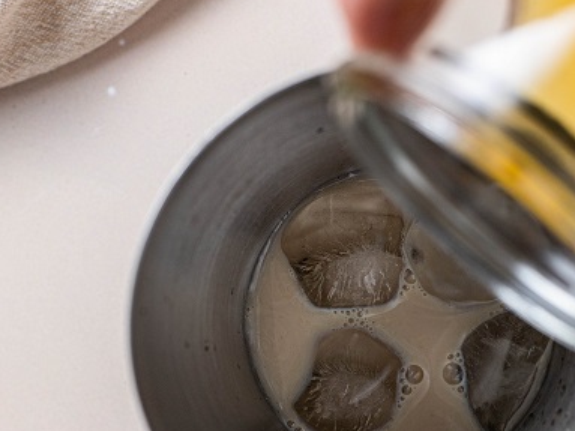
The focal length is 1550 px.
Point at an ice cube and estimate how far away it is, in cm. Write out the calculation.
Position in the image: (346, 245)
Opposite edges: (341, 307), (352, 179)
Apparent span = √((352 - 341)² + (307 - 179)²) = 128 px
Actual span ≈ 3.1 cm
Distance = focal length · actual span / apparent span = 1550 · 3.1 / 128 = 37.5 cm
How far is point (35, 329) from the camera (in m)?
0.38
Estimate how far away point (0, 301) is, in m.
0.38
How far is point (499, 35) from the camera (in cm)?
21.6
